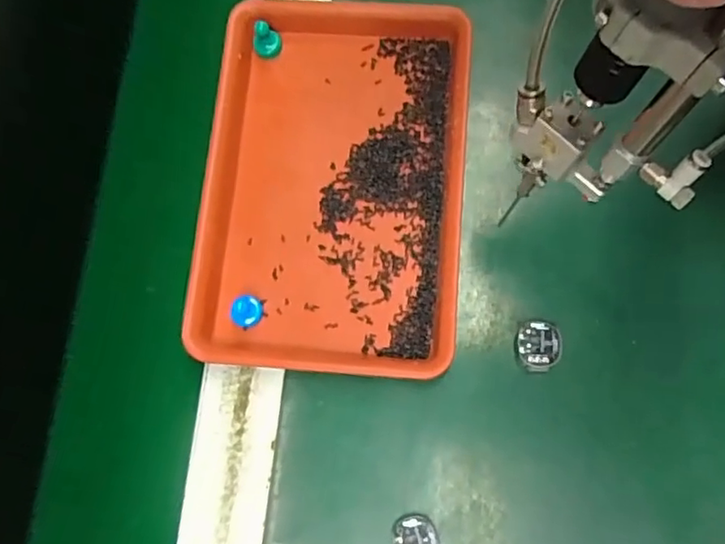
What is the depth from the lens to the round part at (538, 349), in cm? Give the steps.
Opposite edges: (538, 320), (538, 372)
Actual span parallel to the image plane: about 3.1 cm
Apparent span = 372 - 320 = 52 px
Focal length: about 610 px
Depth = focal length * actual span / apparent span = 610 * 3.1 / 52 = 36.4 cm
